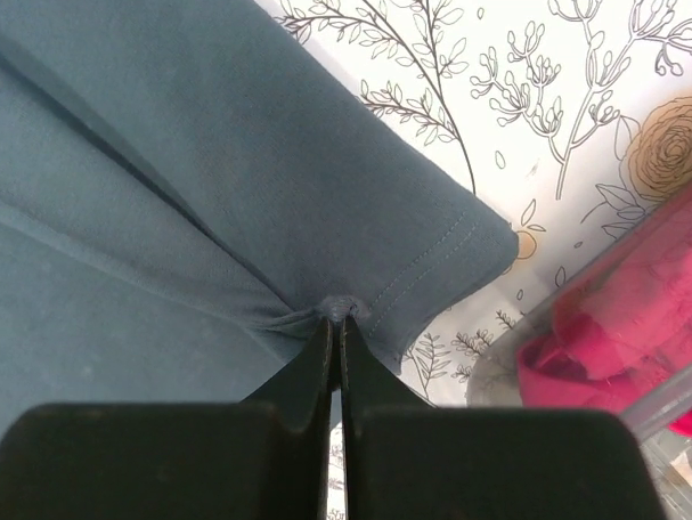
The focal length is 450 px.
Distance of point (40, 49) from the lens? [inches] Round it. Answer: around 5 in
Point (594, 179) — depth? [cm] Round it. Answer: around 17 cm
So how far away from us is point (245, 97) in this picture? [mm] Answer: around 141 mm
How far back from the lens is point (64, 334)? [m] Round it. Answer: around 0.17 m
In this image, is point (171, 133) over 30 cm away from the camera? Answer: no
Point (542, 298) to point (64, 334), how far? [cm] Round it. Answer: around 19 cm
